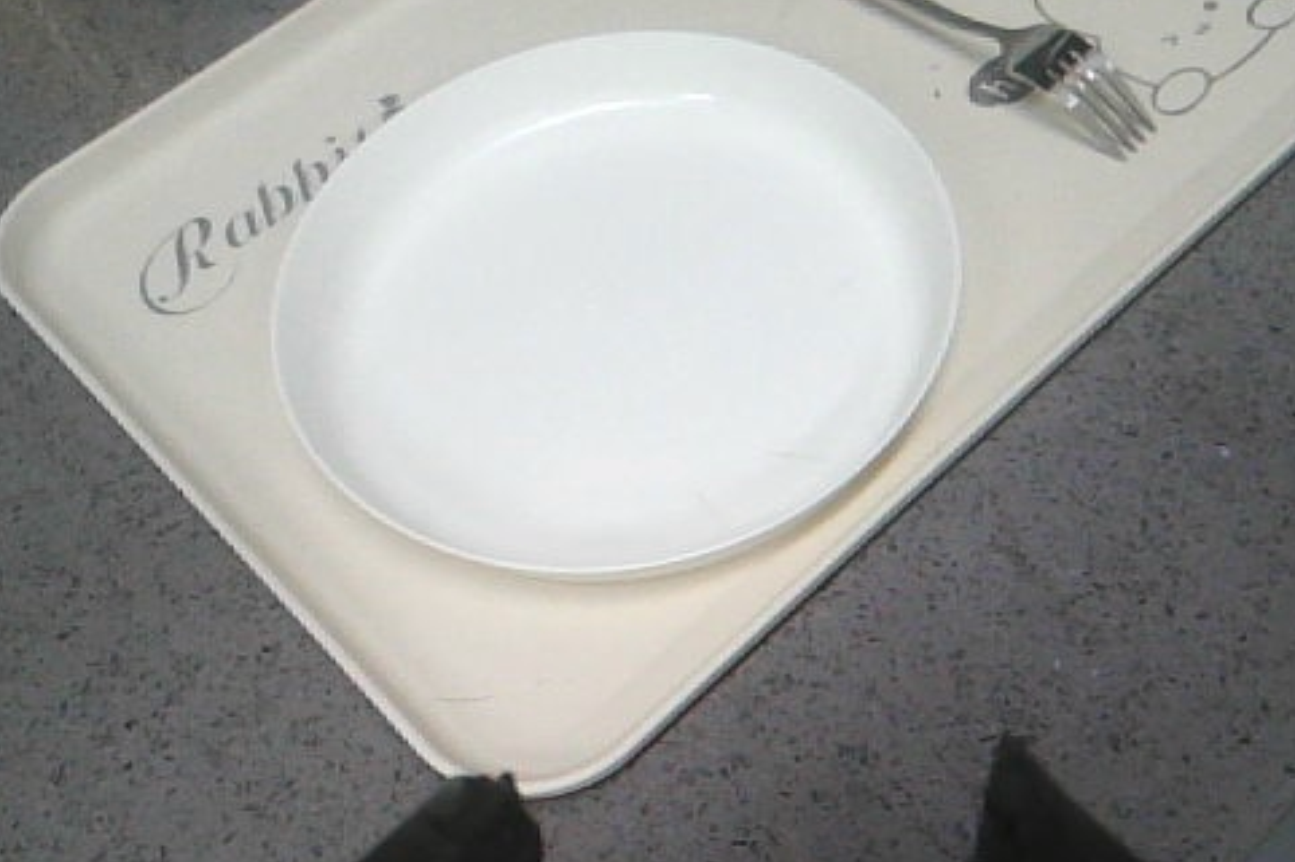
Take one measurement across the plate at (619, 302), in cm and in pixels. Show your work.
Actual span: about 18.2 cm
Edges: (275, 304), (955, 304)
Span in the image = 955 - 275 = 680 px
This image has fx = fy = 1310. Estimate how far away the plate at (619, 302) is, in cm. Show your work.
Distance = focal length * actual span / span in the image = 1310 * 18.2 / 680 = 35.1 cm
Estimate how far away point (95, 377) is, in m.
0.368
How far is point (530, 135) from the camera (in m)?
0.399
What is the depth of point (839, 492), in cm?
32.5
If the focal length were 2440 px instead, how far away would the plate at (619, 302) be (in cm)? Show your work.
Distance = focal length * actual span / span in the image = 2440 * 18.2 / 680 = 65.3 cm
